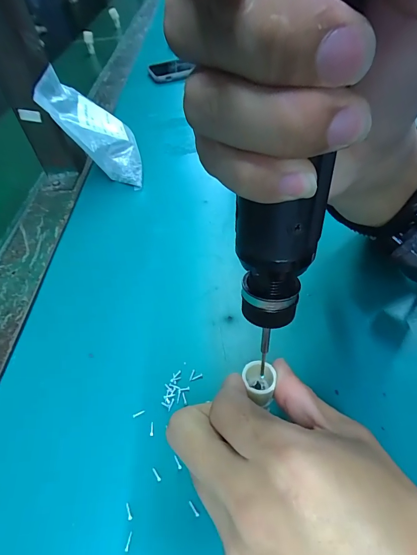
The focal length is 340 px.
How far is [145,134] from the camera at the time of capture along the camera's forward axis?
1.502 ft

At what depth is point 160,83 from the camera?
58.2cm

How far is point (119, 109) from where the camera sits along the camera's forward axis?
520 millimetres

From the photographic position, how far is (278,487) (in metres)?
0.113

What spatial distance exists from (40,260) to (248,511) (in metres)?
0.268

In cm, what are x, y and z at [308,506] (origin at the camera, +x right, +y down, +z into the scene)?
(3.3, 7.5, 11.0)

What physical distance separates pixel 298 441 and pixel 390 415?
0.111 meters

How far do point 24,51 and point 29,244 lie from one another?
0.174 metres

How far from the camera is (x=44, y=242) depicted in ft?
1.049

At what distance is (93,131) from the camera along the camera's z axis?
34.5 centimetres

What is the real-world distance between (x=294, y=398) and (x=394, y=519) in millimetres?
61

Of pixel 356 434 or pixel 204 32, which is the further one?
pixel 356 434

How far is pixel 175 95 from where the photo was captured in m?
0.546

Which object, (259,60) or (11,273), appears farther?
(11,273)

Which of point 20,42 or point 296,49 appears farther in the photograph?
point 20,42

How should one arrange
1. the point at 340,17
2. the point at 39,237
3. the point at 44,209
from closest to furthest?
1. the point at 340,17
2. the point at 39,237
3. the point at 44,209

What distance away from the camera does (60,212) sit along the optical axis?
35.1 centimetres

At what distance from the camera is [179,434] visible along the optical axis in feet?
0.477

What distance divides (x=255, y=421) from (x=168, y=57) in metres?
0.763

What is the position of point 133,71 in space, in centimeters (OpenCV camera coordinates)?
(-14.2, -39.1, 63.8)

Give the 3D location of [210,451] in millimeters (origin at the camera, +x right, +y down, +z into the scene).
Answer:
(1, 70, 136)

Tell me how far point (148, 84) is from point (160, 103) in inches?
3.96

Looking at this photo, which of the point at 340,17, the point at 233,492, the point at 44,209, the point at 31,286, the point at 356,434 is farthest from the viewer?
the point at 44,209
